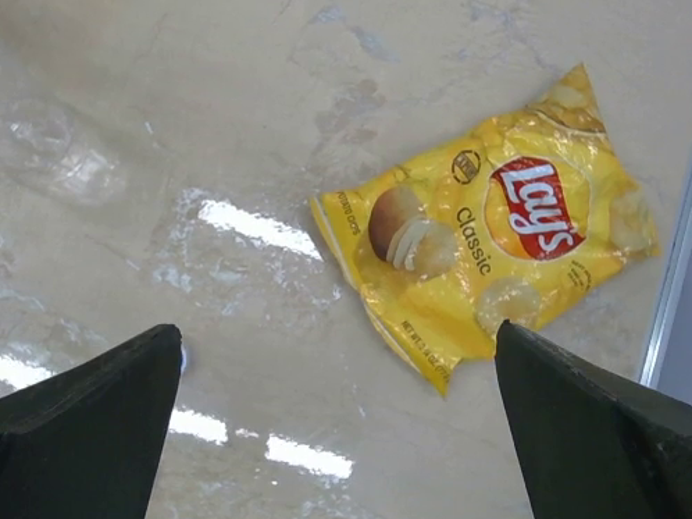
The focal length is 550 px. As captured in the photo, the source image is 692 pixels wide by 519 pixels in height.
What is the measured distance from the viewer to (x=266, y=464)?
0.392m

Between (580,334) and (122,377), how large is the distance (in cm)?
40.4

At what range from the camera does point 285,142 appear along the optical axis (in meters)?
0.407

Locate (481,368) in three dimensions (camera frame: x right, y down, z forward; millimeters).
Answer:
(105, 84, 422)

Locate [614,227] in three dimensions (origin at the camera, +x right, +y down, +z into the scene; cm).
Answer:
(20.1, -2.4, 40.9)

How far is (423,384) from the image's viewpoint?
0.414 m

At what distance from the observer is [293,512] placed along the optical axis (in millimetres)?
393

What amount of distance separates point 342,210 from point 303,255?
2.08 inches

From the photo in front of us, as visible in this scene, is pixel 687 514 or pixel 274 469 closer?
pixel 687 514

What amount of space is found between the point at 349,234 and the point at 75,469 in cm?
29.5

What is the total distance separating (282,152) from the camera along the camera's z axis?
0.407 meters

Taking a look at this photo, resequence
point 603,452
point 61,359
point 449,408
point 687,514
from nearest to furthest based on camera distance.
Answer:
point 687,514
point 603,452
point 61,359
point 449,408

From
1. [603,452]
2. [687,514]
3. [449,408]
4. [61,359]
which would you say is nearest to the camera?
[687,514]

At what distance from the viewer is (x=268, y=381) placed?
39.6 centimetres

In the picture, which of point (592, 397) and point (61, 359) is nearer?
point (592, 397)

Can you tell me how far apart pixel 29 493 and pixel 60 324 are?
33.4cm

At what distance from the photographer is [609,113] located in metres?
0.453

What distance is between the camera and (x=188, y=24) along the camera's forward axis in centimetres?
40.1

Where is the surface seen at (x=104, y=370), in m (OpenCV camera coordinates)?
(-0.047, 0.021, 0.105)

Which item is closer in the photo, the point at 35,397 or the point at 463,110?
the point at 35,397

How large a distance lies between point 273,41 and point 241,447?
0.300 meters

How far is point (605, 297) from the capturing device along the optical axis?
44.3cm

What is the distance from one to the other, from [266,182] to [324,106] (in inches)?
2.90
